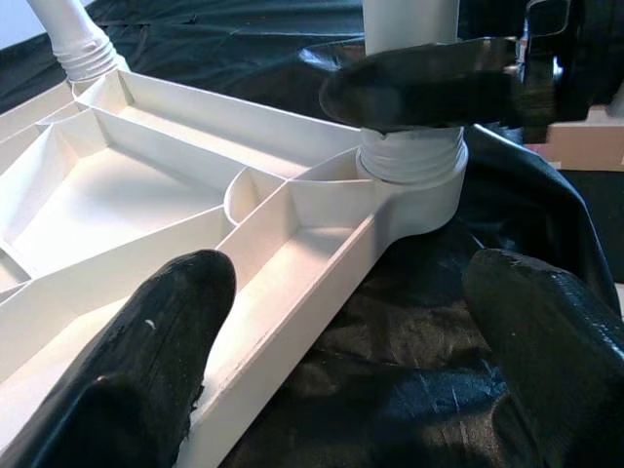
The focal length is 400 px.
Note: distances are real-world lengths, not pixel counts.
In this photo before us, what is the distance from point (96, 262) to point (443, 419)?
148 mm

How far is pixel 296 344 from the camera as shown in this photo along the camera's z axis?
144 mm

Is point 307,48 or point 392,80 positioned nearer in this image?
point 392,80

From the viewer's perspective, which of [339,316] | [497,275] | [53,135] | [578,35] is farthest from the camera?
[53,135]

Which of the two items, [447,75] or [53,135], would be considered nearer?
[447,75]

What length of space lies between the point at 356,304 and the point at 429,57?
9.6 centimetres

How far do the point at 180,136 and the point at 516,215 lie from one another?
22.3 centimetres

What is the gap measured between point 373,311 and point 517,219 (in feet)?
0.264

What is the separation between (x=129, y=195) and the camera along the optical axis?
0.241 m

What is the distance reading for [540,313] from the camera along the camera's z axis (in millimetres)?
71

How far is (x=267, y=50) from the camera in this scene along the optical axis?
360mm

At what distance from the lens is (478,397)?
0.135 meters

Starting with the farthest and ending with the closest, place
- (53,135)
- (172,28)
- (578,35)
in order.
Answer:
1. (172,28)
2. (53,135)
3. (578,35)

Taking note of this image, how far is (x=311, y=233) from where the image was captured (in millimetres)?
192

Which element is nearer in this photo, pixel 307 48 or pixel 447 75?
pixel 447 75

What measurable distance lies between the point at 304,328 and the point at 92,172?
209 millimetres

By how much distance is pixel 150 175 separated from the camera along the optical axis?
0.251m

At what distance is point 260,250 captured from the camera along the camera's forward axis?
180mm

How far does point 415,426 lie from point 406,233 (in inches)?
3.22

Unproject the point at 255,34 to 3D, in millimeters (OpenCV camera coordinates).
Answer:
(-60, -200, 396)

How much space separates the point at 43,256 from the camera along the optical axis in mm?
214

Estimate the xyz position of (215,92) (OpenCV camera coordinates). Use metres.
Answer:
(-0.081, -0.116, 0.322)

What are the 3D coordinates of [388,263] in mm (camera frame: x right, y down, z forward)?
(32, 13, 176)
